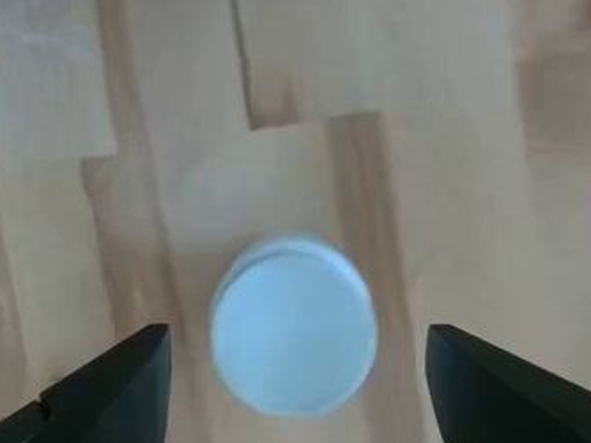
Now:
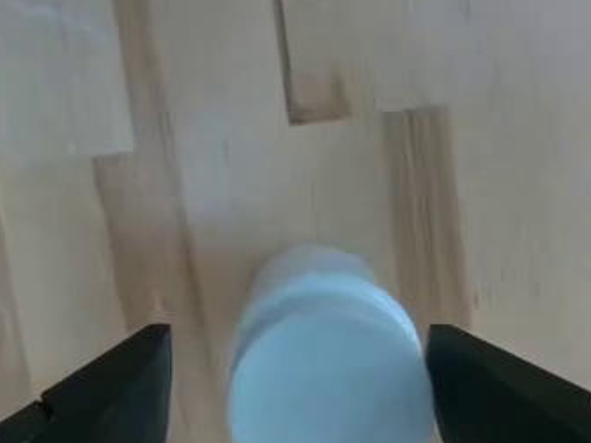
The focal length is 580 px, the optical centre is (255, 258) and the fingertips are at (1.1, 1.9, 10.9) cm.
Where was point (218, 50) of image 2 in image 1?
[188, 67]
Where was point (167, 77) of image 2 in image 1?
[144, 90]
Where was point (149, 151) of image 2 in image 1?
[130, 154]
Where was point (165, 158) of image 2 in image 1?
[144, 160]
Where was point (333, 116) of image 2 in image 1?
[286, 121]
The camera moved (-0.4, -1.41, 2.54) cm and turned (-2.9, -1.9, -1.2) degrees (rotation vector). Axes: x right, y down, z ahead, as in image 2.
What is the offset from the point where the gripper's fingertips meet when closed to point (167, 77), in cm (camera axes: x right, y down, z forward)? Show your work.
In image 1: (144, 90)
Lens distortion: small
With the camera's turn undone = (144, 90) rotated by (2.9, 1.9, 1.2) degrees = (166, 57)
Parallax in y = 57 − 77 = -20 px
Pixels from centre = 57 − 258 = -201 px
Depth = (focal length × move down − pixels from centre × move ahead) ÷ parallax = (580 × (-1.41) − (-201) × 2.54) ÷ (-20) = (-817.8 − (-510.54)) ÷ (-20) = -307.26 ÷ (-20) = 15.4 cm
Right of the camera = (x − centre x) × depth ÷ focal length = (167 − 255) × 15.4 ÷ 580 = -2.3 cm
Down from the camera = (y − centre y) × depth ÷ focal length = (77 − 258) × 15.4 ÷ 580 = -4.8 cm
From the fingertips = (right, down, depth) − fingertips = (-2.3, -4.8, 15.4) − (1.1, 1.9, 10.9) = (-3.4, -6.7, 4.5) cm
Is that point where the fingertips would close? no
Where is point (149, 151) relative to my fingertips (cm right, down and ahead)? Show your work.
In image 1: (130, 154)
Lens distortion: small
With the camera's turn undone = (130, 154) rotated by (2.9, 1.9, 1.2) degrees = (151, 122)
Parallax in y = 122 − 151 = -29 px
Pixels from centre = 122 − 258 = -136 px
Depth = (focal length × move down − pixels from centre × move ahead) ÷ parallax = (580 × (-1.41) − (-136) × 2.54) ÷ (-29) = (-817.8 − (-345.44)) ÷ (-29) = -472.36 ÷ (-29) = 16.3 cm
Right of the camera = (x − centre x) × depth ÷ focal length = (149 − 255) × 16.3 ÷ 580 = -3.0 cm
Down from the camera = (y − centre y) × depth ÷ focal length = (151 − 258) × 16.3 ÷ 580 = -3.0 cm
From the fingertips = (right, down, depth) − fingertips = (-3.0, -3.0, 16.3) − (1.1, 1.9, 10.9) = (-4.1, -4.9, 5.4) cm
Is that point where the fingertips would close? no
